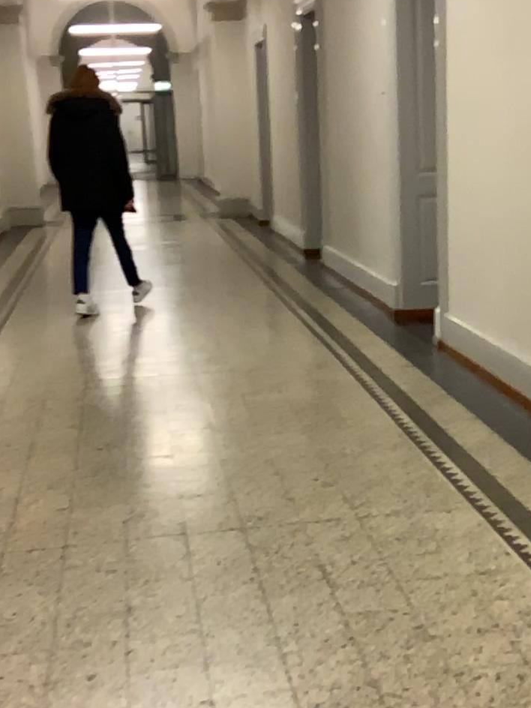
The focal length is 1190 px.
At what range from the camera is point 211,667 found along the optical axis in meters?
3.06

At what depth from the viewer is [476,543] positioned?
12.5 ft

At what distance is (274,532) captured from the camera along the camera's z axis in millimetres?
4020

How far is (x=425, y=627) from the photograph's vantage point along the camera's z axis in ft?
10.5

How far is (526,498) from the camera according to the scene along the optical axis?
14.0 feet

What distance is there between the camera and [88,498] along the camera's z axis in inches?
178
